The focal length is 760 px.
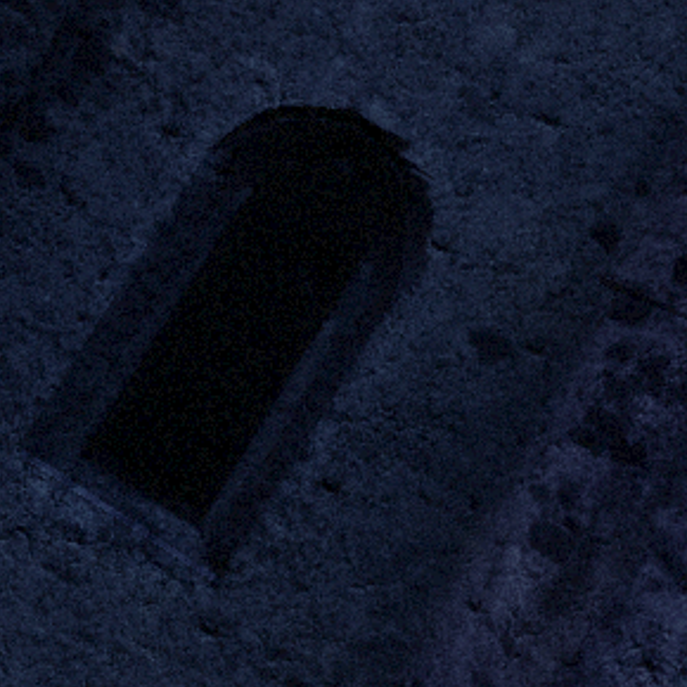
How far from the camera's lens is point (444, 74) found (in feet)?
10.4

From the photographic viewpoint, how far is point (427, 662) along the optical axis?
9.54ft

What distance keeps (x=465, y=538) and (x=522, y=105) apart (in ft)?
5.97

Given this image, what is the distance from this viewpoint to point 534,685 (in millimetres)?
2424

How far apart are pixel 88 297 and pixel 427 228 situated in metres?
1.43

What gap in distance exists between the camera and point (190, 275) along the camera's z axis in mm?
3257

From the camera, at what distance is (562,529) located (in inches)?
104

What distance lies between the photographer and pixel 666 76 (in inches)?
124

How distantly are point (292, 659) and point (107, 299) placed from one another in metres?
1.62

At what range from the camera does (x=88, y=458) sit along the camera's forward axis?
10.6 ft

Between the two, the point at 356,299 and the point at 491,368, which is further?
the point at 356,299

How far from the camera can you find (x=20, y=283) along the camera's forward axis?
319cm

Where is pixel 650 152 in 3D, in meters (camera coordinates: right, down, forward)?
(1.31, -0.82, 3.13)

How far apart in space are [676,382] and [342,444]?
1.29 meters

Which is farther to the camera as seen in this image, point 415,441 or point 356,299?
point 356,299

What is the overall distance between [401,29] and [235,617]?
2527 mm

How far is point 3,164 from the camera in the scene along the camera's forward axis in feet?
10.6

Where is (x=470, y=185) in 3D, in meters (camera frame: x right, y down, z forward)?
(0.54, -0.67, 3.15)

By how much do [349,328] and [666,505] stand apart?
147cm

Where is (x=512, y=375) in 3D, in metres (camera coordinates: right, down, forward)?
(0.70, 0.12, 3.09)
